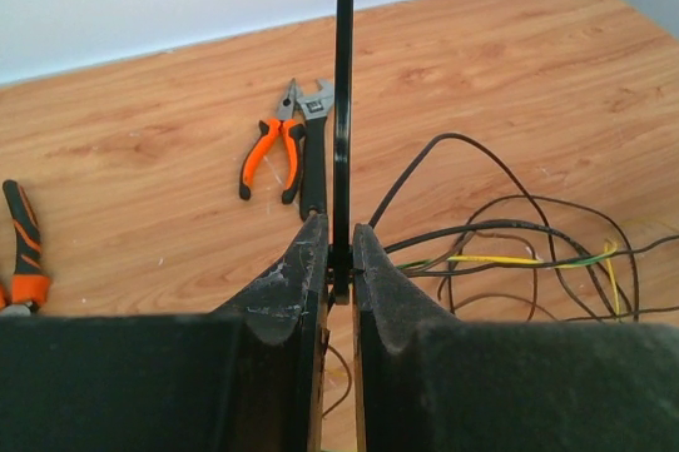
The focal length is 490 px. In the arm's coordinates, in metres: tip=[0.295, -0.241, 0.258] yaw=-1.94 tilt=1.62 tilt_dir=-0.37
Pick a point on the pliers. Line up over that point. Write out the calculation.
Pliers: at (30, 282)
Going straight down, the gripper lands at: (340, 442)
Gap right in the picture ~ -0.244 m
Gap up in the picture ~ 0.099 m
Picture right, in the arm's axes = (cos(yaw), sin(yaw)) = (cos(-1.94), sin(-1.94)) = (-0.361, -0.933)
Picture up, in the arm's axes = (-sin(yaw), cos(yaw)) = (0.933, -0.361)
Move = gap right * picture right + gap up * picture up = -0.244 * (-0.361, -0.933) + 0.099 * (0.933, -0.361) = (0.180, 0.192) m
New position = tip + move = (0.295, -0.241) + (0.180, 0.192) = (0.475, -0.049) m
Length of the move = sqrt(0.180**2 + 0.192**2) = 0.263 m
Lined up to begin with (within 0.02 m)? 0.263 >= 0.02, so no
